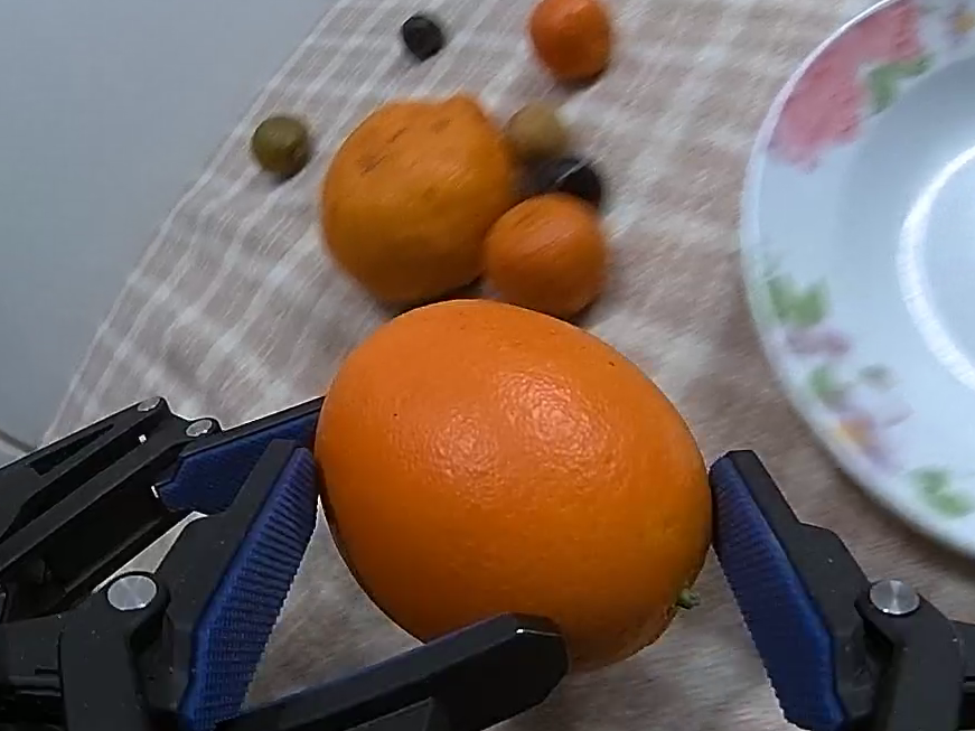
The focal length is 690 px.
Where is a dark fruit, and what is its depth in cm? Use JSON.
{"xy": [565, 176], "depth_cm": 22.8}
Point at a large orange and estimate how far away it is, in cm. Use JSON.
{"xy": [503, 464], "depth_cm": 9.8}
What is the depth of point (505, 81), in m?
0.31
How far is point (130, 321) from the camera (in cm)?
36.5
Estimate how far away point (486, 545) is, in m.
0.09
